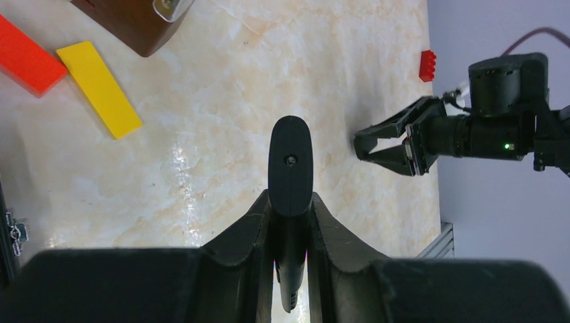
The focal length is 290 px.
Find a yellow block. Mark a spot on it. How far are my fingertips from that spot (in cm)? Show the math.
Where the fingertips would meet: pixel (289, 199), depth ≈ 14.9 cm
Yellow block: pixel (80, 56), depth ≈ 22.0 cm
Forward = object depth - fingertip depth = 22.0 - 14.9 = 7.1 cm
Right of the fingertips ≈ -16.0 cm
Down from the fingertips ≈ -9.9 cm
Straight-line distance = √(forward² + right² + down²) = √(7.1² + (-16.0)² + (-9.9)²) = 20.1 cm
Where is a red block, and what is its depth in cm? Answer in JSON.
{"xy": [30, 66], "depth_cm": 19.2}
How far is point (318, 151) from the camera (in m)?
0.43
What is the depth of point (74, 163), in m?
0.23
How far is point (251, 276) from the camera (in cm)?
7.4
